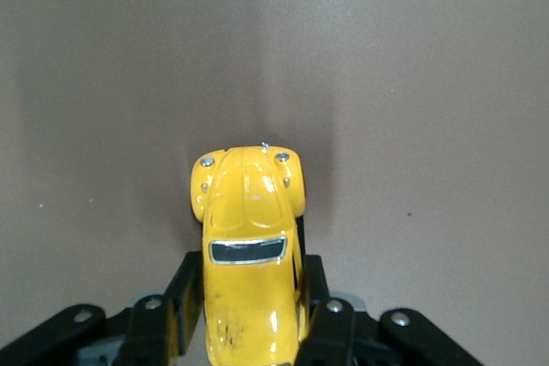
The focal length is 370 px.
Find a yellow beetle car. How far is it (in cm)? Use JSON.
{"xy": [247, 244], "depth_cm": 13.4}
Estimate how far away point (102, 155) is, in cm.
16.3
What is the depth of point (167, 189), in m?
0.17
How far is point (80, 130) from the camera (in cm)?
16.2
